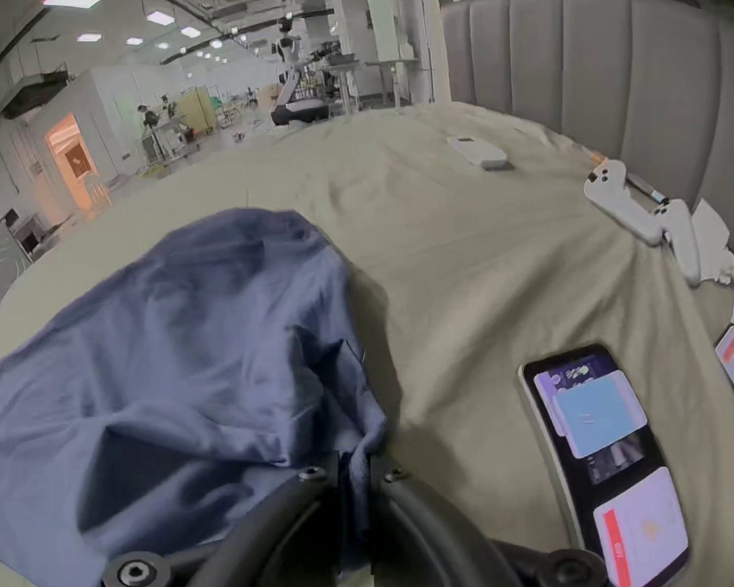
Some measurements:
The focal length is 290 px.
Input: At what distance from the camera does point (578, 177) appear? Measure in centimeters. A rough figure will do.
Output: 33 centimeters
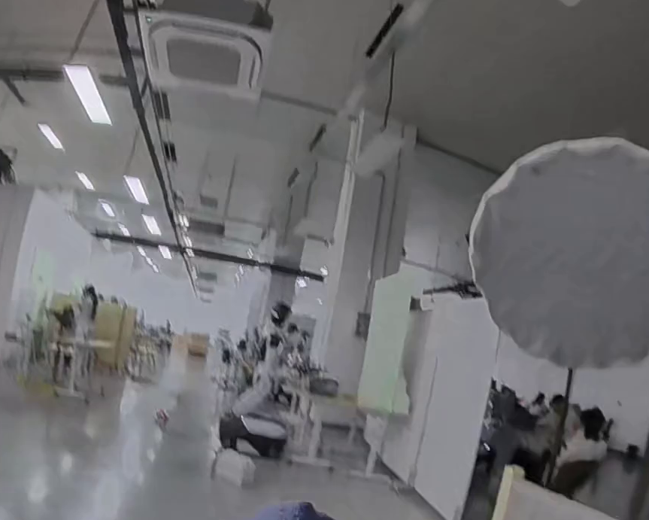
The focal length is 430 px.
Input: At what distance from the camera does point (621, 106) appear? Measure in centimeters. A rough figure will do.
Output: 475 centimeters
